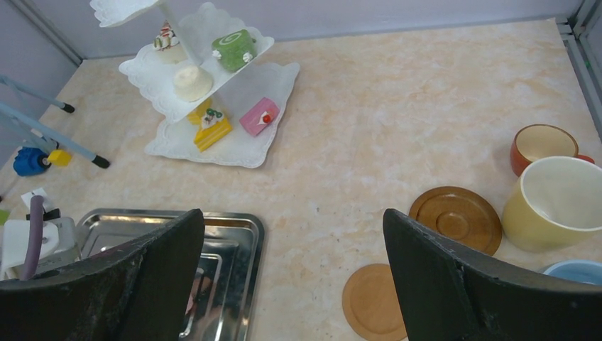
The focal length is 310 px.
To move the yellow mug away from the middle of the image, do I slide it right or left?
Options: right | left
right
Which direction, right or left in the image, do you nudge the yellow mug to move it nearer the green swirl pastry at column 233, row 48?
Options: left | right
left
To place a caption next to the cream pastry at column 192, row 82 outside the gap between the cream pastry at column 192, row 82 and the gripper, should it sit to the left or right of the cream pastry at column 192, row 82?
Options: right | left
left
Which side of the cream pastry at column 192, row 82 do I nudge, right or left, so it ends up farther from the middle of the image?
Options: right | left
right
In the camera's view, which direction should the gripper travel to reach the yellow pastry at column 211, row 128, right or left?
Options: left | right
left
